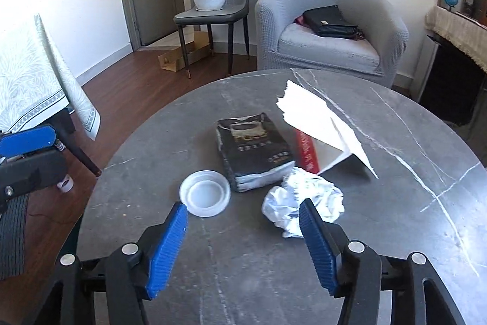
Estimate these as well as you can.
can you tell me if the crumpled paper ball at (285, 205) is down or up from the torn red-and-white carton at (321, 131) in the picture? -> Down
To get to the white plastic lid at (205, 193), must the torn red-and-white carton at (321, 131) move right or left in the picture? -> Left
For the crumpled paper ball at (285, 205) to end up at the white plastic lid at (205, 193), does it shift right or left? -> Left
